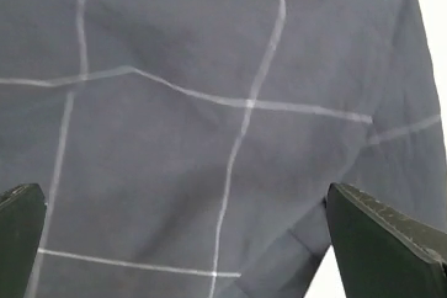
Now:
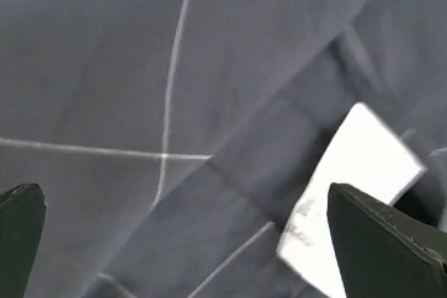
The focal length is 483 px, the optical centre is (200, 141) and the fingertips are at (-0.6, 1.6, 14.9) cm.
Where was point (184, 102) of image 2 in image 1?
[227, 235]
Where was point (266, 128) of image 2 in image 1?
[277, 255]
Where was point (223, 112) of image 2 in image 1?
[252, 242]
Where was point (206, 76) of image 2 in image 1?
[240, 219]
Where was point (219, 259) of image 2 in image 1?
out of view
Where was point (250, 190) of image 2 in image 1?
out of view
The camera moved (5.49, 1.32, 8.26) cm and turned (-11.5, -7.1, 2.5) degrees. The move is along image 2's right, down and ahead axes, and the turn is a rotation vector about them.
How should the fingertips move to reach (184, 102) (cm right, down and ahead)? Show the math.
Same point in image 1: (227, 235)
Lens distortion: small
With the camera's turn undone = (227, 235) rotated by (11.5, 7.1, -2.5) degrees = (289, 135)
Disparity in x = 289 − 184 = 105 px
Pixels from centre = 289 − 200 = 89 px
Depth = (focal length × move right − pixels from centre × move ahead) / disparity = (483 × 5.49 − 89 × 8.26) / 105 = (2651.67 − 735.14) / 105 = 1916.53 / 105 = 18.3 cm
Right of the camera = (x − centre x) × depth / focal length = (184 − 200) × 18.3 / 483 = -0.6 cm
Down from the camera = (y − centre y) × depth / focal length = (102 − 141) × 18.3 / 483 = -1.5 cm
Offset = (right, down, depth) − fingertips = (-0.6, -1.5, 18.3) − (-0.6, 1.6, 14.9) = (0.0, -3.1, 3.4) cm
Would closing now pinch that exact spot? no
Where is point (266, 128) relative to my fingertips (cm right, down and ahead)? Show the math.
Same point in image 1: (277, 255)
Lens distortion: small
With the camera's turn undone = (277, 255) rotated by (11.5, 7.1, -2.5) degrees = (340, 153)
Disparity in x = 340 − 266 = 74 px
Pixels from centre = 340 − 200 = 140 px
Depth = (focal length × move right − pixels from centre × move ahead) / disparity = (483 × 5.49 − 140 × 8.26) / 74 = (2651.67 − 1156.4) / 74 = 1495.27 / 74 = 20.2 cm
Right of the camera = (x − centre x) × depth / focal length = (266 − 200) × 20.2 / 483 = 2.8 cm
Down from the camera = (y − centre y) × depth / focal length = (128 − 141) × 20.2 / 483 = -0.5 cm
Offset = (right, down, depth) − fingertips = (2.8, -0.5, 20.2) − (-0.6, 1.6, 14.9) = (3.4, -2.1, 5.3) cm
Would closing now pinch that exact spot? no
